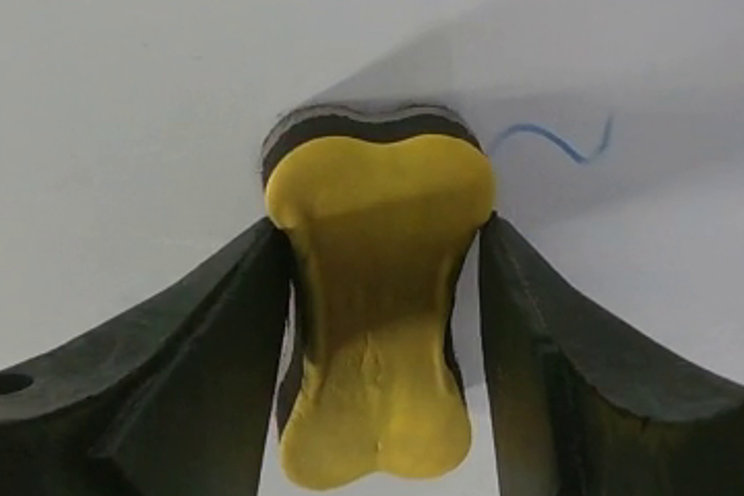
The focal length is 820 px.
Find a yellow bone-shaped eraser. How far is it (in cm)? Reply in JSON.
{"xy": [377, 306], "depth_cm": 13.9}
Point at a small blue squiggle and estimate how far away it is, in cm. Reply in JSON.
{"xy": [554, 139], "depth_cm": 15.6}
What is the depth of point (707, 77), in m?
0.154
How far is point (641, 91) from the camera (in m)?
0.154
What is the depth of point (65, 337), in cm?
16.7
